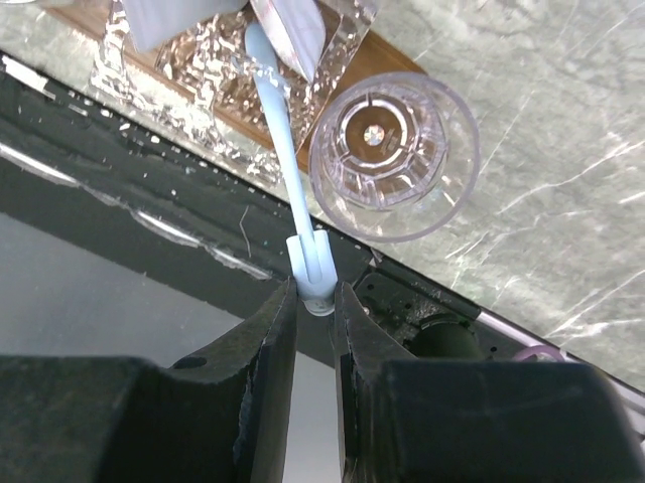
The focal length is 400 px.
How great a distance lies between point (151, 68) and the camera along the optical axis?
182 mm

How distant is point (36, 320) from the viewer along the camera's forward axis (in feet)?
1.175

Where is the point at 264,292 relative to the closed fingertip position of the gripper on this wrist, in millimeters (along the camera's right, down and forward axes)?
(-53, 28, 202)

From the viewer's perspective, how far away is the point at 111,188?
31.0 centimetres

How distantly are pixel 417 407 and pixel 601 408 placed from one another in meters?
0.015

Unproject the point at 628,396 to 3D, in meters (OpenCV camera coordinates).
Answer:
(0.321, 0.170, 0.421)

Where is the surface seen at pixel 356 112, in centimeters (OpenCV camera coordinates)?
(1.7, -8.4, 26.1)

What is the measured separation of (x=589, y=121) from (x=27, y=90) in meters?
0.416

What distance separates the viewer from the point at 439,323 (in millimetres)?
350

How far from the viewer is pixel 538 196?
1.065 ft

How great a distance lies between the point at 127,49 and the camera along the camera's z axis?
17.8cm

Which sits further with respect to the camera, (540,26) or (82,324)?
(82,324)

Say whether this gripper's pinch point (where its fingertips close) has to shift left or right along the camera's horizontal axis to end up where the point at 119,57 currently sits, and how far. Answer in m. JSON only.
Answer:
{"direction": "left", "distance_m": 0.091}

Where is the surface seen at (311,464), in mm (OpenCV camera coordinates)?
(-21, 258, 451)

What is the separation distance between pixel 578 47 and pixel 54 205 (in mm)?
413

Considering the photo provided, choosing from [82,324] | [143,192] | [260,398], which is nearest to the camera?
[260,398]

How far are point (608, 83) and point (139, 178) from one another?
0.361 m

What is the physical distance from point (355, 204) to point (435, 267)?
14.5cm

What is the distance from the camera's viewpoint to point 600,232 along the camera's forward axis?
34.0 cm

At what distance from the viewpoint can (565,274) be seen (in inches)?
14.05

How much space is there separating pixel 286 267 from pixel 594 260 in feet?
0.899

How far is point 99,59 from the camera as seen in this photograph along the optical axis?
18.0 cm

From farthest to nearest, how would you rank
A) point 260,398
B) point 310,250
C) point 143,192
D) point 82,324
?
point 82,324 → point 143,192 → point 310,250 → point 260,398

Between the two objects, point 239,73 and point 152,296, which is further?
point 152,296

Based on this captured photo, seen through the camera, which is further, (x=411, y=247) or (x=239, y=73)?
(x=411, y=247)

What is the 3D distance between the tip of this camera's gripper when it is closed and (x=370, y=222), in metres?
0.082

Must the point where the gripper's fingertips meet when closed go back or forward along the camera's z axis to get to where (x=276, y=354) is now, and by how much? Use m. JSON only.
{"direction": "back", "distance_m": 0.065}
